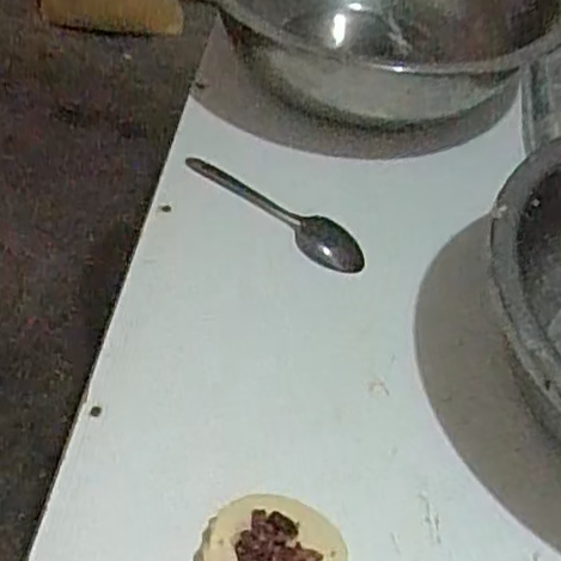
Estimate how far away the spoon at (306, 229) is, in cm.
62.8
